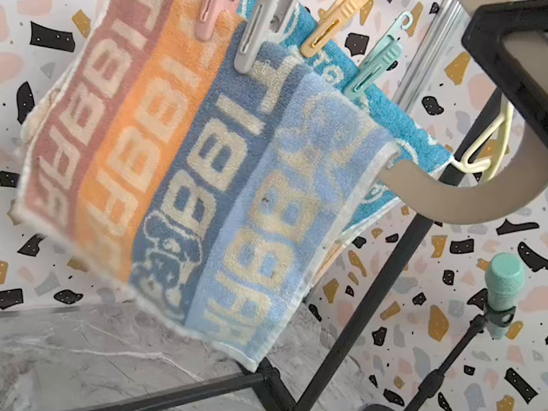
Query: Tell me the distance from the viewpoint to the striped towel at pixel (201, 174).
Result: 11.5 inches
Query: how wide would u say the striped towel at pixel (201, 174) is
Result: 8.3 inches
